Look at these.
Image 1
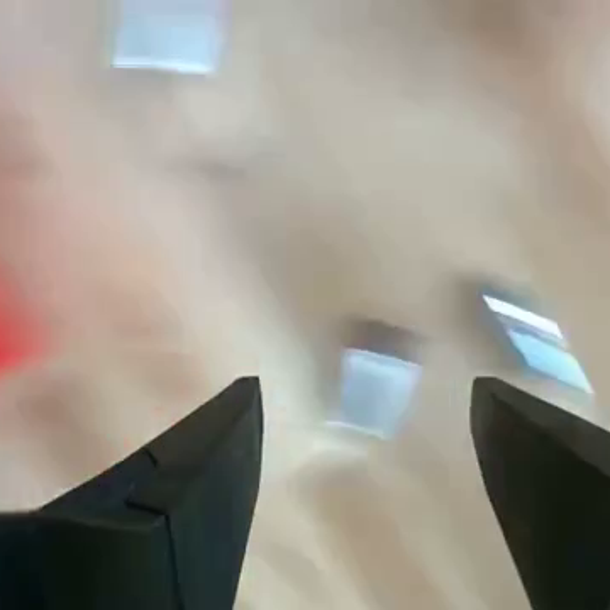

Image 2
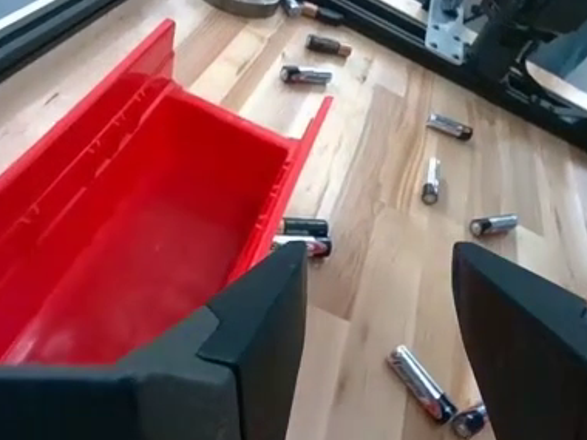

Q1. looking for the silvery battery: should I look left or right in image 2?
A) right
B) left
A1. A

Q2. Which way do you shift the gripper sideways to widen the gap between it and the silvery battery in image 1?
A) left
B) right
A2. B

